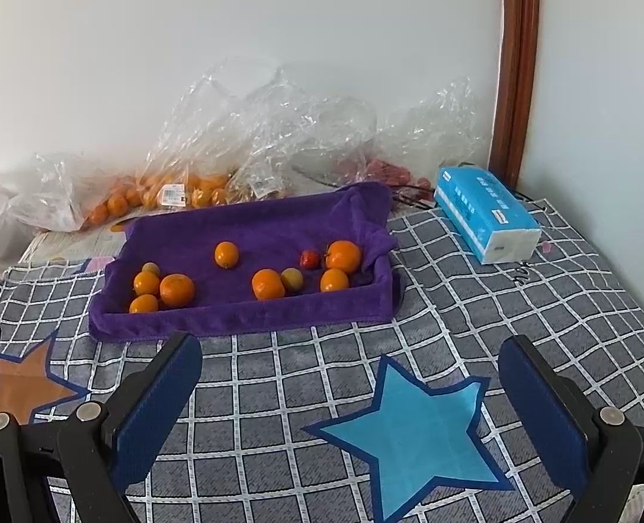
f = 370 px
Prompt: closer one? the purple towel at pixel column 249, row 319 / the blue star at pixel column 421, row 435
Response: blue star

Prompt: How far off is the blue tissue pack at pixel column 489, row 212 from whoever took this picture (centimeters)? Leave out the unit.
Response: 41

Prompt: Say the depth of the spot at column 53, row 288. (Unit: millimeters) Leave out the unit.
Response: 433

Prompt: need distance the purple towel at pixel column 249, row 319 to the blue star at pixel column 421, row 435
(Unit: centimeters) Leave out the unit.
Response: 20

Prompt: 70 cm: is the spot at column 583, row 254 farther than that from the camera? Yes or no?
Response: no

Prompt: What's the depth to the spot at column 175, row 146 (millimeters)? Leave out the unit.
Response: 556

